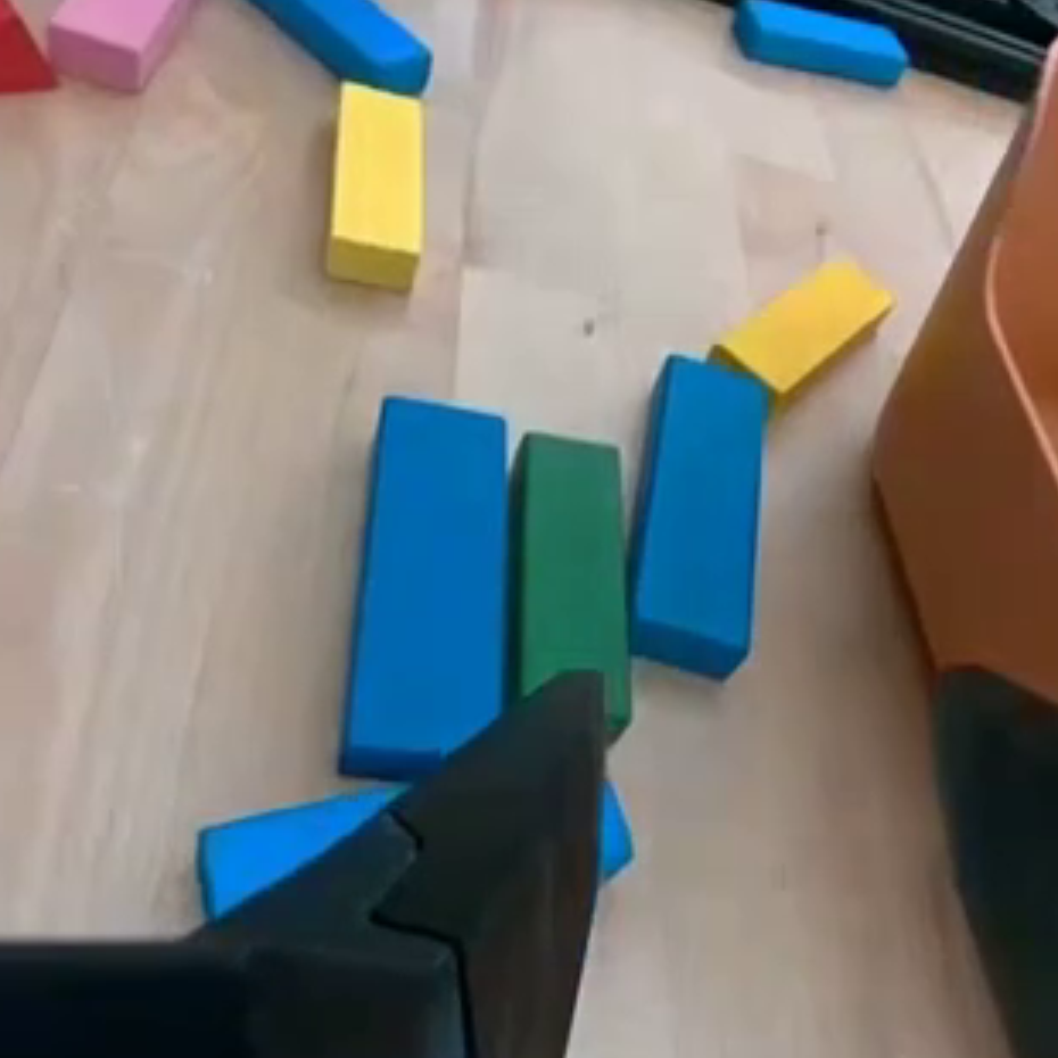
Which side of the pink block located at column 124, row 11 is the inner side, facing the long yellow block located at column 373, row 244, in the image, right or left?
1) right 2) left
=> 1
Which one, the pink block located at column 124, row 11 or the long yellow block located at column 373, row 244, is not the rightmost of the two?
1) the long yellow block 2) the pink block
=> 2
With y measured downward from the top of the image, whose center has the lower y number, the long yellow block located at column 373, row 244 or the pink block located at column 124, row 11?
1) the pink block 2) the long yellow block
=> 1
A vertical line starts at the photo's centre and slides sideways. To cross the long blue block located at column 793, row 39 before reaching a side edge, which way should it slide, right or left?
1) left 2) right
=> 2
